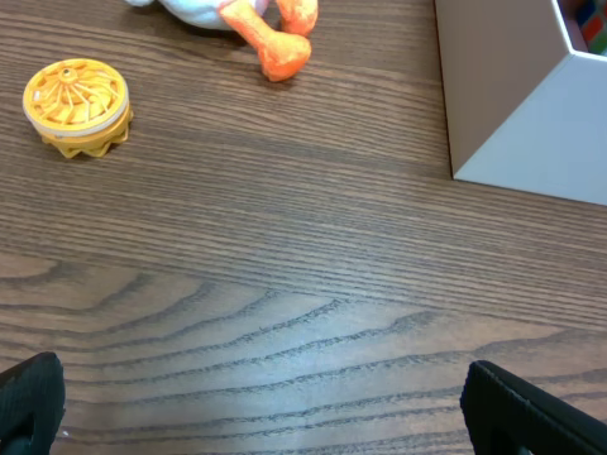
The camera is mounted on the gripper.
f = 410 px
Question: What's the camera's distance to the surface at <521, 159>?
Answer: 23.3 centimetres

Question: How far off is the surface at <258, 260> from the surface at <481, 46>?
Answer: 17.9 centimetres

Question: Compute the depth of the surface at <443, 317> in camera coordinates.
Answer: 21.0 centimetres

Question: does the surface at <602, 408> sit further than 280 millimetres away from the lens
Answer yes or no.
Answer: no

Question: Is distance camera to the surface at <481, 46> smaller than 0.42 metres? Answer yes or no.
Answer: yes

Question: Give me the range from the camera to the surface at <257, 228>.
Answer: 21.1 centimetres

